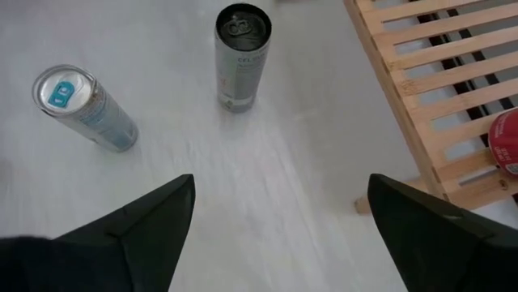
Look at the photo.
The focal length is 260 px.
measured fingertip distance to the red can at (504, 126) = 23.7 centimeters
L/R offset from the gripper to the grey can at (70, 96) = 18.3 centimeters left
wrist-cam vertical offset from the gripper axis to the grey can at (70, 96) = 1.4 centimeters up
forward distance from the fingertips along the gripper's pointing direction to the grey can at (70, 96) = 14.4 centimeters
